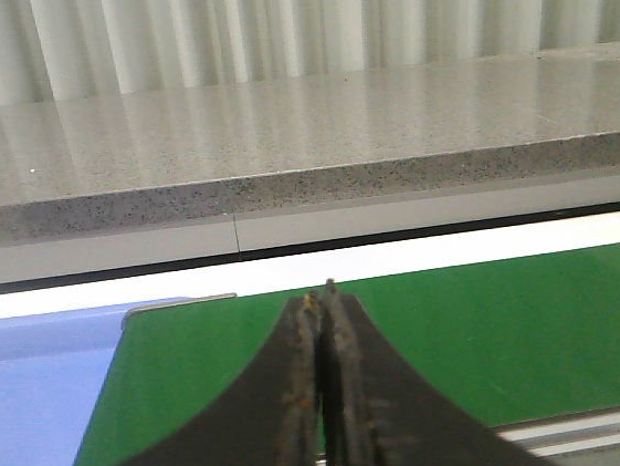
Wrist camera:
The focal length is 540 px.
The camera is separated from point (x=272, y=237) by 57.0 centimetres.
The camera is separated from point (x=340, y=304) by 10.6 centimetres.
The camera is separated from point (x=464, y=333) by 33.3 centimetres.
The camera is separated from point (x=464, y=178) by 55.7 centimetres.
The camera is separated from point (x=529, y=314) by 34.5 centimetres.
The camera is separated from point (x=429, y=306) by 36.0 centimetres.
